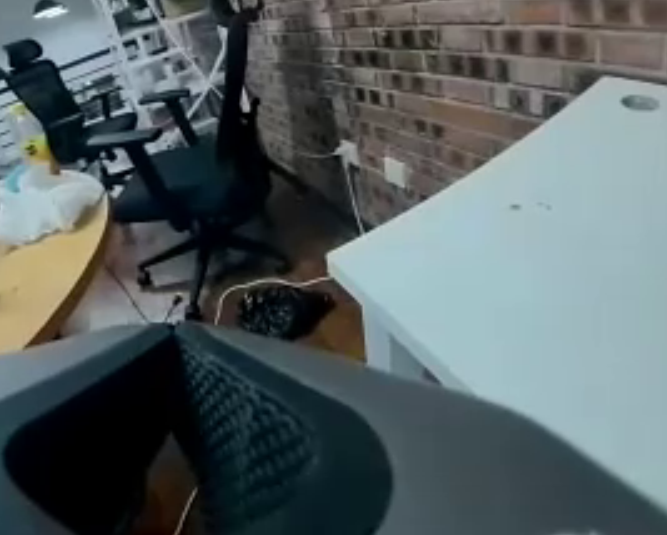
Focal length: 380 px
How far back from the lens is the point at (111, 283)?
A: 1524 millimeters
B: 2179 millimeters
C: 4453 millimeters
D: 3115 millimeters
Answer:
A
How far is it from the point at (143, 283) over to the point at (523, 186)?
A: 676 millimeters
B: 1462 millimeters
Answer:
B
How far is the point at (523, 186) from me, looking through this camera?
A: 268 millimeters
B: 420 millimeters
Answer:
B
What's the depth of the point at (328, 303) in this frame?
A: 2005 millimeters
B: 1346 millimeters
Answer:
B
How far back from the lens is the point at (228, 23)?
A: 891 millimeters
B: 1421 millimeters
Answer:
A
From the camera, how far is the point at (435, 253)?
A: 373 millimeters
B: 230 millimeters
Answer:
A
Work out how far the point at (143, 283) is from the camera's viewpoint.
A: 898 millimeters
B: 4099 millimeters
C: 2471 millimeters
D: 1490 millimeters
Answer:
D
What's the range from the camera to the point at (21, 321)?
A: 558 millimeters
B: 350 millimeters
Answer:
B
